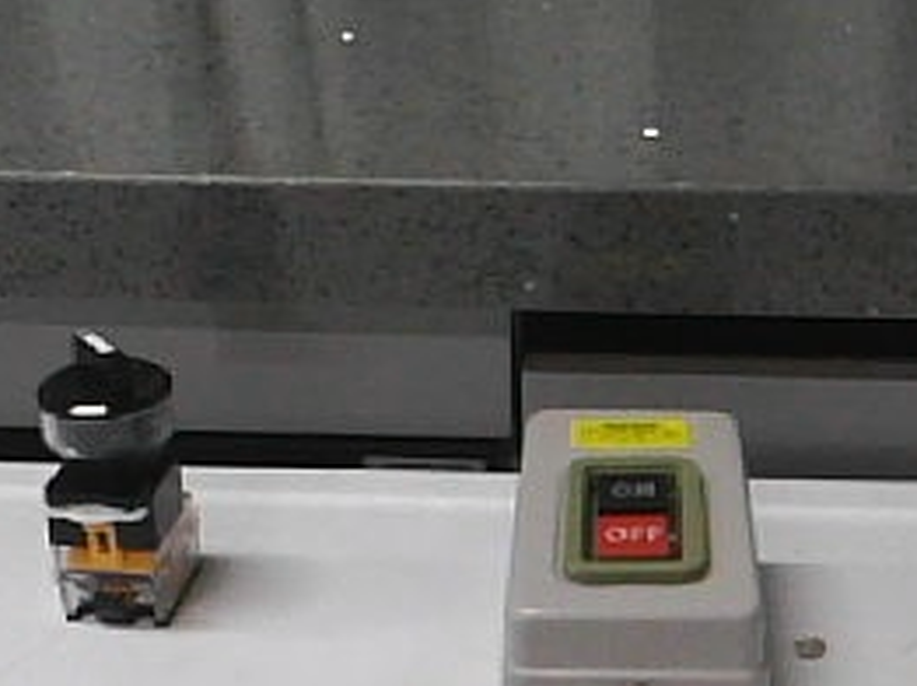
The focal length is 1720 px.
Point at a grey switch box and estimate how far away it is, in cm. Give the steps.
Location: (635, 596)
Endpoints: (509, 598), (761, 598)
Size in the image = 761 - 509 = 252 px
True size ≈ 5.6 cm
Distance = focal length · true size / size in the image = 1720 · 5.6 / 252 = 38.2 cm
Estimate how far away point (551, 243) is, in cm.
49.4
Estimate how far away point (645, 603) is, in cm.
38.1
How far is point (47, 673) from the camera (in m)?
0.447
